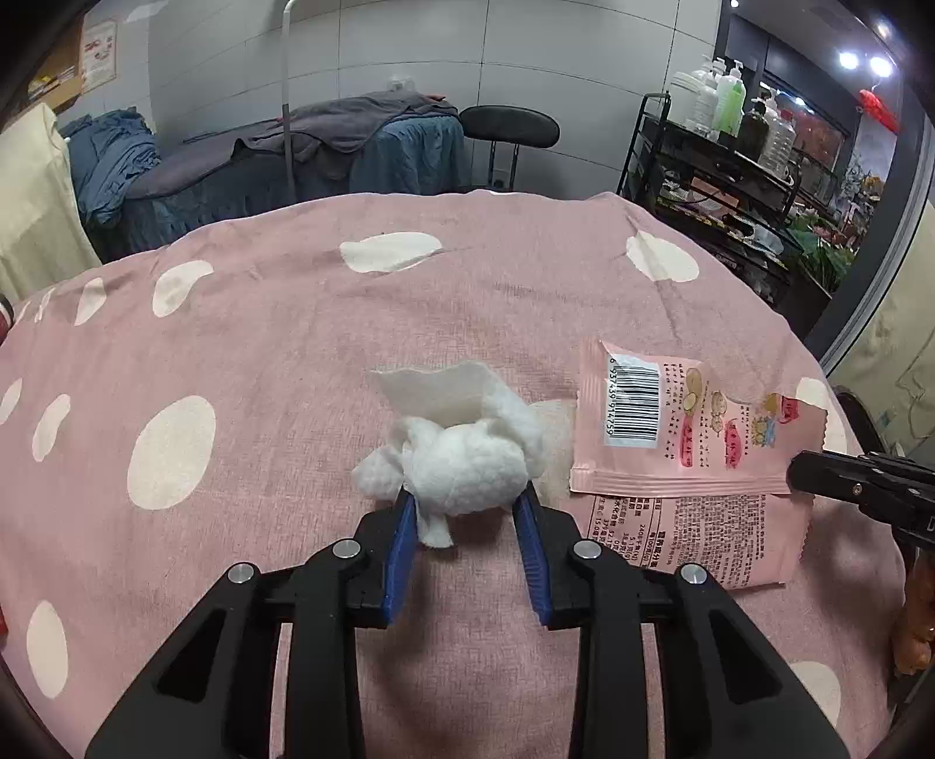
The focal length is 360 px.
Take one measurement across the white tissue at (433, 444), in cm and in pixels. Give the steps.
Physical span ≈ 6.0 cm
Endpoints: (379, 499), (500, 379)
Apparent span = sqrt((500 - 379)^2 + (499 - 379)^2) = 170 px
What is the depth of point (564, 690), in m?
0.094
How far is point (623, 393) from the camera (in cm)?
13.0
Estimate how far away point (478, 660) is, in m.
0.097
